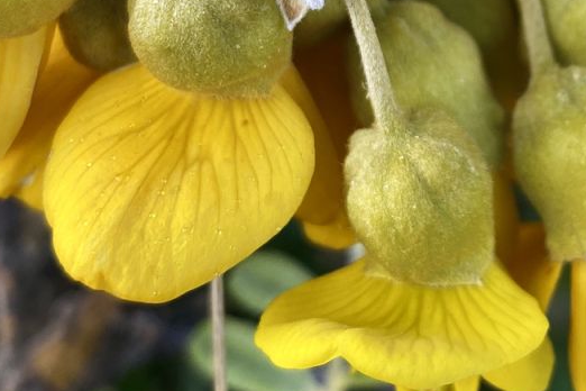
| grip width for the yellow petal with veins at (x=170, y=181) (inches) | 0.5 |
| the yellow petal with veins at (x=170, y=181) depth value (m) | 0.106 |
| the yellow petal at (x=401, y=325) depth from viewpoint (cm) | 10.9 |
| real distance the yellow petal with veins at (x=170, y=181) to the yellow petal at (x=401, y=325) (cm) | 1.4 |
